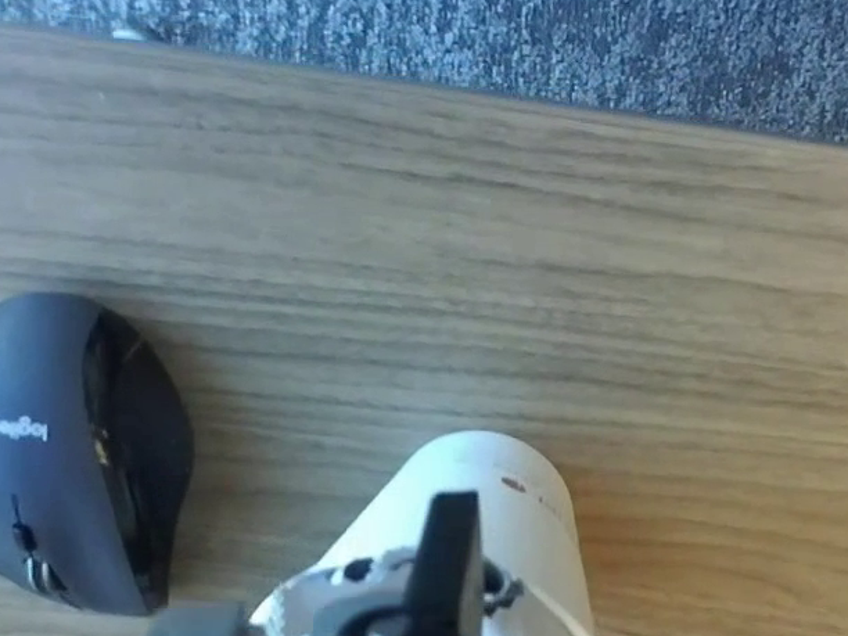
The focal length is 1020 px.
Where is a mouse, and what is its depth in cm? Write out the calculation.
Pixel: (64, 431)
Edges: (37, 594), (93, 301)
Apparent span = √((93 - 37)² + (594 - 301)²) = 298 px
Real span ≈ 9.0 cm
Distance = focal length × real span / apparent span = 1020 × 9.0 / 298 = 30.8 cm
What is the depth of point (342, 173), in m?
0.30
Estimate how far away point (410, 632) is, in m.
0.11
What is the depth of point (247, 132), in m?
0.30
